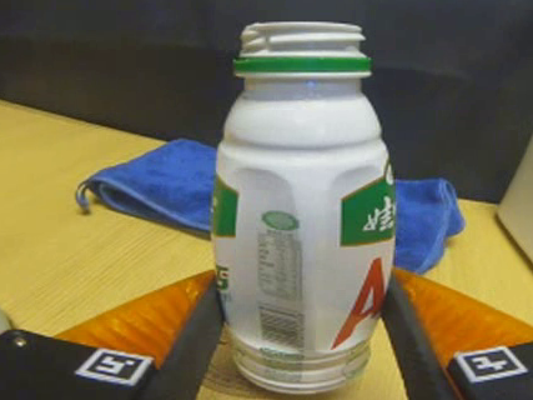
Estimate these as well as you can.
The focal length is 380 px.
Measured against the blue towel at (x=156, y=186), the white plastic bottle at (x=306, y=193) falls to the right in the image.
toward the blue towel at (x=156, y=186), the camera-relative depth direction for the white plastic bottle: farther
